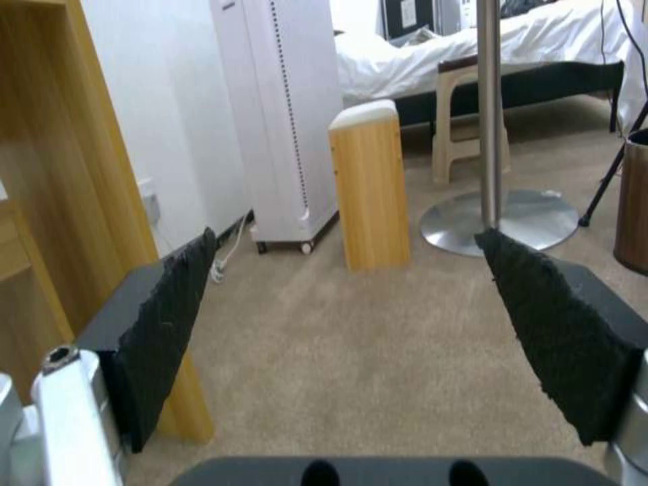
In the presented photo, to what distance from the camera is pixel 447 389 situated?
68.2 cm

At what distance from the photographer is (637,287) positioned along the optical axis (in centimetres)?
78.4

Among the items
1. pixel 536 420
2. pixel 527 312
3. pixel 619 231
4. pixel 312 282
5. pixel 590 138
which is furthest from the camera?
pixel 590 138

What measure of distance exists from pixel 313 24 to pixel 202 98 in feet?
2.07

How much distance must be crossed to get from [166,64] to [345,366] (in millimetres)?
1253

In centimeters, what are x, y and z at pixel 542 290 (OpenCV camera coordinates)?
(6.2, 1.2, 9.3)

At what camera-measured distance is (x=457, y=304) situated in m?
0.90

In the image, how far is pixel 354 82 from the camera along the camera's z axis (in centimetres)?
218.2

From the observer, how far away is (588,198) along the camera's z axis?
1198mm

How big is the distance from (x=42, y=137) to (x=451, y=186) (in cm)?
153.8

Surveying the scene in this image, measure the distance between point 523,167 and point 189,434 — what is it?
5.447ft

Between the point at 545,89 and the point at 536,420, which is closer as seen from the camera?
the point at 536,420

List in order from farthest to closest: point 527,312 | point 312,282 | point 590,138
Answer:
1. point 590,138
2. point 312,282
3. point 527,312

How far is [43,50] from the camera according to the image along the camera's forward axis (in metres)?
0.53

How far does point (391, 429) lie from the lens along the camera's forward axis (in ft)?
2.10

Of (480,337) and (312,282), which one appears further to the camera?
(312,282)

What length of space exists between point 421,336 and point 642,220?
0.59 meters

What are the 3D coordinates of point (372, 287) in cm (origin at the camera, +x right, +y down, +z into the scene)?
(15.8, 12.8, 106.7)

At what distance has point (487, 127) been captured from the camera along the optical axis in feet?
3.66

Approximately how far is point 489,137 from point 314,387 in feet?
2.83

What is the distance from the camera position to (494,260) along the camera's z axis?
0.386ft

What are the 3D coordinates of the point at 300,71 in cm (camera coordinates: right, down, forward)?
(-9.2, -48.0, 128.3)

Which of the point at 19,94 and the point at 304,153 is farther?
the point at 304,153
